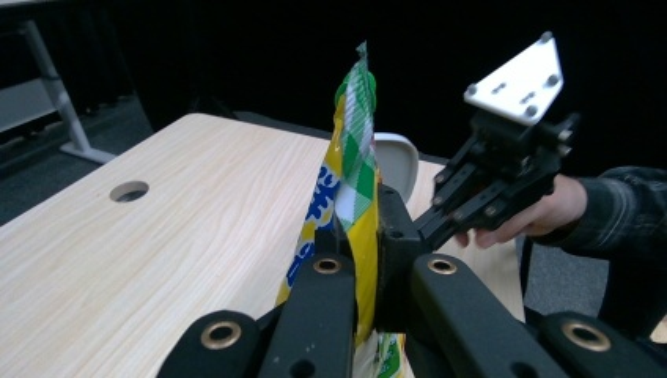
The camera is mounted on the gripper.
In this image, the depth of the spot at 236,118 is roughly 1720 mm.
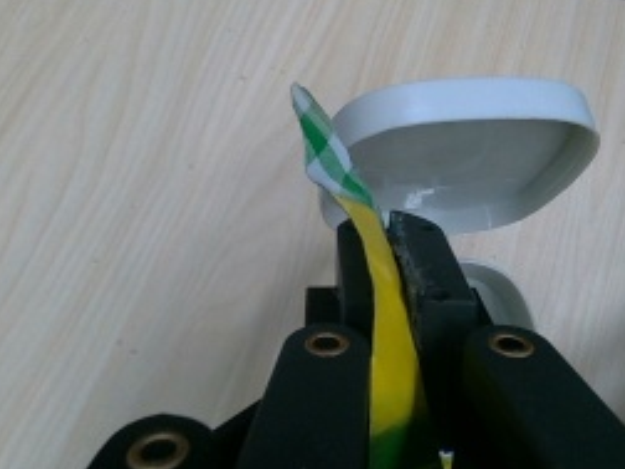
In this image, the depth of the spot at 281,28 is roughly 340 mm.
